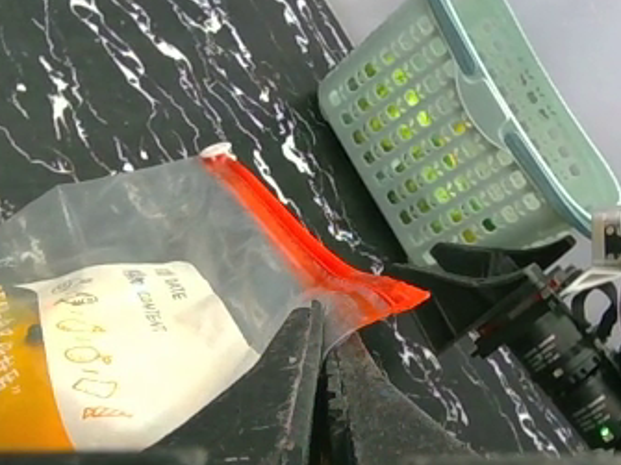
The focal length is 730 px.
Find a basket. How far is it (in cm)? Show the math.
Location: (456, 128)
Edges: (389, 18), (529, 246)
Span in the image = √((529 − 389)² + (246 − 18)²) = 268 px
True span ≈ 23.0 cm
Distance = focal length × true span / span in the image = 730 × 23.0 / 268 = 62.6 cm
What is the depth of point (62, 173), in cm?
44.2
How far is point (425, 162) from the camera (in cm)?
64.5
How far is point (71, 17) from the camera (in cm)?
51.4
